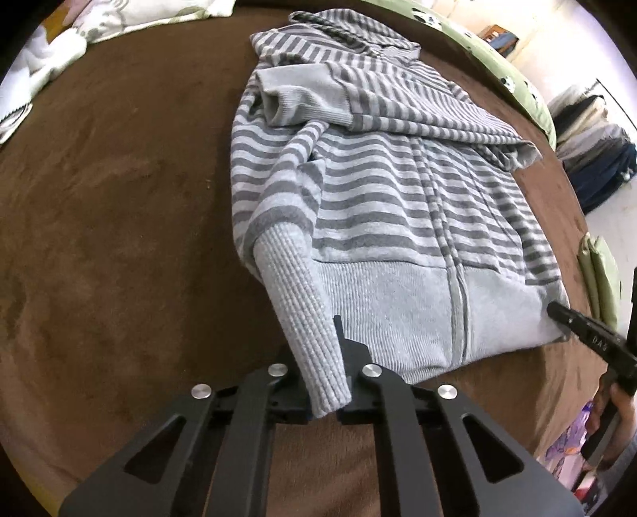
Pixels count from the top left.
Q1. Need depth of the spot at (365, 243) from the camera. (Unit: mm) Roughly is fine.
A1. About 155 mm.

Q2. Please report the distance between the lens and the spot at (526, 207). (Unit: mm) Roughly is fine.
A2. About 264 mm.

Q3. Please tell me the depth of the spot at (292, 446) as seen from the camera. (Unit: mm) Roughly is fine.
A3. About 112 mm.

Q4. Which has the lower depth value, the spot at (231, 259) or the spot at (160, 111)?
A4. The spot at (231, 259).

Q5. Quick one: depth of the spot at (453, 411), in mm? Roughly is fine.
A5. About 56 mm.

Q6. Compute the depth of the spot at (433, 349) in camera coordinates. (Unit: mm) Roughly is fine.
A6. About 143 mm.

Q7. Please give distance of the spot at (292, 446) from the spot at (453, 411). (Unit: mm) Roughly is fine.
A7. About 101 mm.

